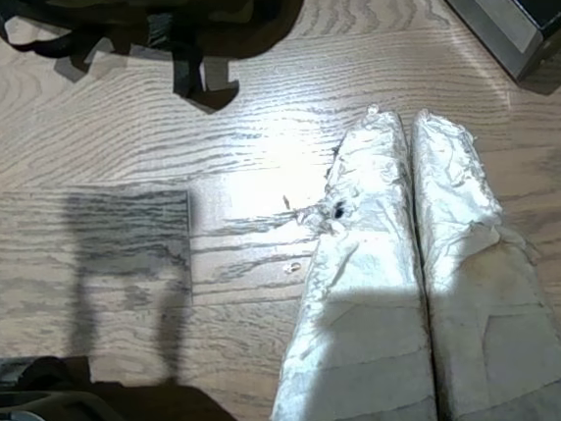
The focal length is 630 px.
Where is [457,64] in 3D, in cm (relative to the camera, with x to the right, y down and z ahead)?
(17.7, -14.6, 61.1)

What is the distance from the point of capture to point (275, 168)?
0.64 meters

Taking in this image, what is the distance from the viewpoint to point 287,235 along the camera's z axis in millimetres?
629

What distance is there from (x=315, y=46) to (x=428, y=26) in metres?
0.12

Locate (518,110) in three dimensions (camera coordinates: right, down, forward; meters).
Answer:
(0.233, -0.098, 0.596)

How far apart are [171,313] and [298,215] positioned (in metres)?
0.16

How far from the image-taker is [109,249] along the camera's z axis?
26.03 inches

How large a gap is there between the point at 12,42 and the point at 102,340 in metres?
0.32

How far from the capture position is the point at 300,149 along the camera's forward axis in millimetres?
633

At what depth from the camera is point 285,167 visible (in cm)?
63.4

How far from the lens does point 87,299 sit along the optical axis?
2.170 feet

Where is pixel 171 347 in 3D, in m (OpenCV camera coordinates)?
(-0.105, 0.134, 0.643)

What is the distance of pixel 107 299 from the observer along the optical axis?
0.66 metres

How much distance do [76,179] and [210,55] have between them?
186mm

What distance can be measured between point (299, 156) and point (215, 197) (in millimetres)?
94

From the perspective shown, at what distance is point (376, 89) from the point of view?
62.4cm

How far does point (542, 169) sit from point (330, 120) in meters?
0.21

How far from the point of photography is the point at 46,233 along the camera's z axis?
26.53 inches
